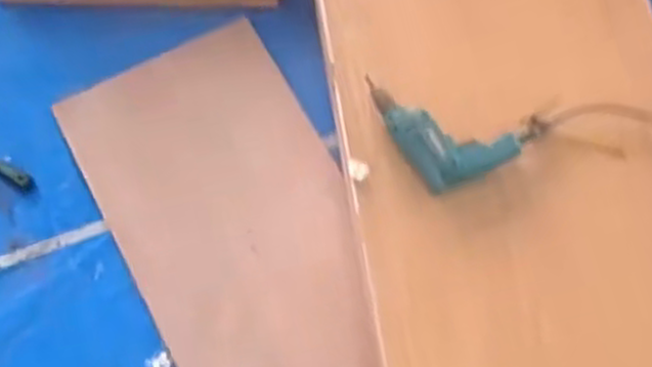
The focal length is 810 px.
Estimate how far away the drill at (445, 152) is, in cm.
138.3
